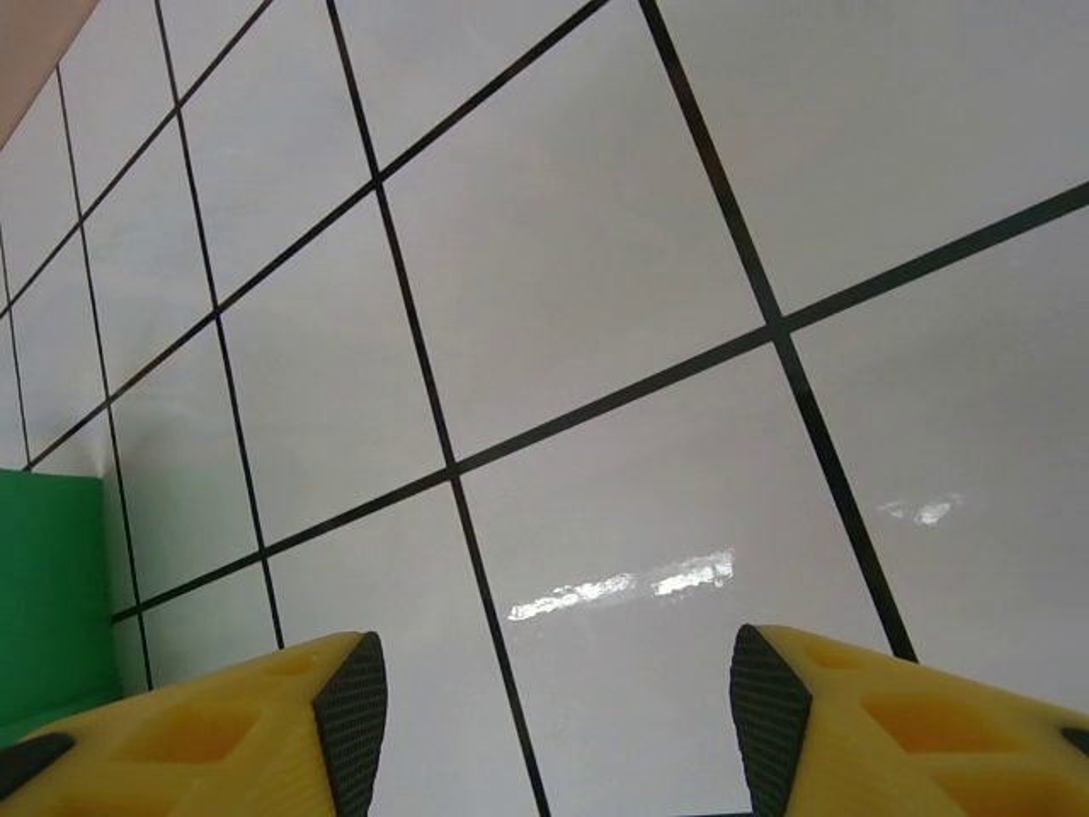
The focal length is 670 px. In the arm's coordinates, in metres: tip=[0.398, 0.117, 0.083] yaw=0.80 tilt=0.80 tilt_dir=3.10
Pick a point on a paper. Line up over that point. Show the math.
Paper: pixel (51, 596)
Going straight down, the gripper lands at: (735, 590)
Error right in the image ~ -0.302 m
Error up in the image ~ -0.022 m
Image right, in the arm's axes = (cos(yaw), sin(yaw)) = (cos(0.80), sin(0.80)) = (0.697, 0.717)
Image up, in the arm's axes = (-sin(yaw), cos(yaw)) = (-0.717, 0.697)
Move = error right * image right + error up * image up = -0.302 * (0.697, 0.717) + (-0.022) * (-0.717, 0.697) = (-0.195, -0.232) m
Target = tip + move = (0.398, 0.117) + (-0.195, -0.232) = (0.203, -0.115) m
Length of the move = sqrt((-0.195)**2 + (-0.232)**2) = 0.303 m
Lined up already (within 0.02 m)? 0.303 >= 0.02, so no
